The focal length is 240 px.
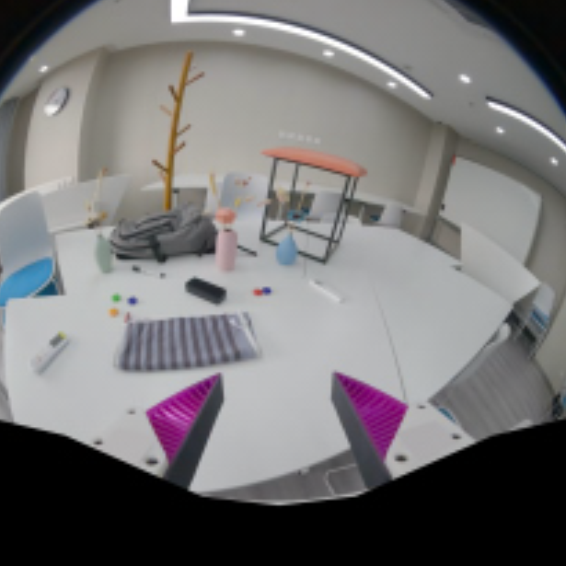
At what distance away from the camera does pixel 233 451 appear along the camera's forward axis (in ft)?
1.163

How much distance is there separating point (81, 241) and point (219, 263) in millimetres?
802

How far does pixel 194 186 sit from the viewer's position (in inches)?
82.51

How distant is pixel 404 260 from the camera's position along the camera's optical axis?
54.21 inches

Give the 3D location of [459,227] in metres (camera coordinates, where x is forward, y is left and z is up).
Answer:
(3.514, -3.301, 1.041)

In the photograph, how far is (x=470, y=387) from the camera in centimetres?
158.8

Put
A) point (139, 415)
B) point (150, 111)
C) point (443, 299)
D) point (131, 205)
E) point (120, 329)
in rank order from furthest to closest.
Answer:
point (131, 205) → point (150, 111) → point (443, 299) → point (120, 329) → point (139, 415)

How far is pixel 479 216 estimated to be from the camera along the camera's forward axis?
10.011 feet

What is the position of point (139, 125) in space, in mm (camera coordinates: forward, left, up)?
(1897, 1607, 1787)

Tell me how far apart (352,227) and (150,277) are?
1.437 metres

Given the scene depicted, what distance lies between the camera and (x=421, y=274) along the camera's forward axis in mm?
1242

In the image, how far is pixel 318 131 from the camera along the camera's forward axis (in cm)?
273.4

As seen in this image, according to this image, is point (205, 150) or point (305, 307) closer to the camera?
point (305, 307)

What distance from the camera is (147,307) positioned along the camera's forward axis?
63.2 cm

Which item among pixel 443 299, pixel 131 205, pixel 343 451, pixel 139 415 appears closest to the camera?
pixel 139 415

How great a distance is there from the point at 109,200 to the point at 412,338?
195.6 centimetres

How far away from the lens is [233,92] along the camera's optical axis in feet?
6.891

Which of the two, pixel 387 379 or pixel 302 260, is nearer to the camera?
pixel 387 379

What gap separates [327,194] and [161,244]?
88.33 inches

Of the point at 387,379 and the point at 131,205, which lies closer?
the point at 387,379

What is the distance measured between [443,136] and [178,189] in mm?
4541

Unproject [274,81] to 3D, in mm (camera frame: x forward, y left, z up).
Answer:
(2153, 88, 2459)

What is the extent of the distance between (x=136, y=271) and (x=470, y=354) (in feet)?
4.304
